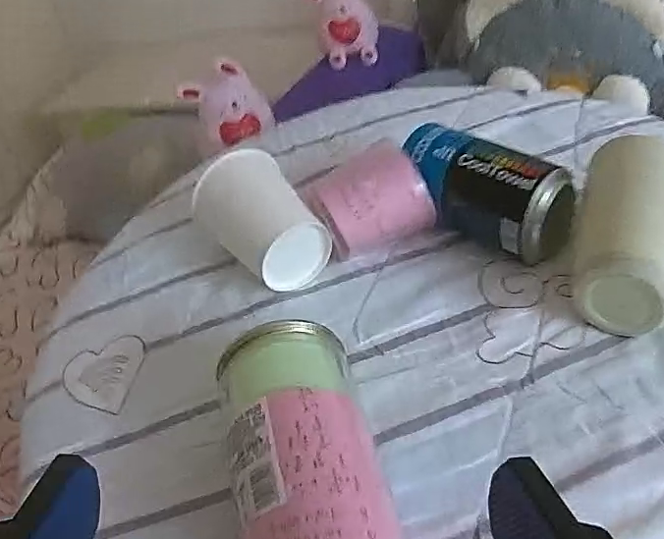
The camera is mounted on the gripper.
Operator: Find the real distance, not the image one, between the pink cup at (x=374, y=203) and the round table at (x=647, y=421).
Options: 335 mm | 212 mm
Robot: 212 mm
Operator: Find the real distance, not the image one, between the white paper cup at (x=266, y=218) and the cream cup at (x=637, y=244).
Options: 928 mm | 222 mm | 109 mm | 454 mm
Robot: 222 mm
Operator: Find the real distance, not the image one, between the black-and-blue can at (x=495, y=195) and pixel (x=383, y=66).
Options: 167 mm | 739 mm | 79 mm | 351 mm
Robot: 739 mm
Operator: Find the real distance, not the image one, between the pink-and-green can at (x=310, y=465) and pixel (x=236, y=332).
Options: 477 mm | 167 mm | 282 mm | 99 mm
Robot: 167 mm
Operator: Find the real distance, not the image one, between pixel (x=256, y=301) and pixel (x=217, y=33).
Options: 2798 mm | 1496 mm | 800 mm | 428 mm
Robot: 1496 mm
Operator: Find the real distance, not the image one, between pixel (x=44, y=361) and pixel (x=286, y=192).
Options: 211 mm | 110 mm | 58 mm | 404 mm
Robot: 211 mm
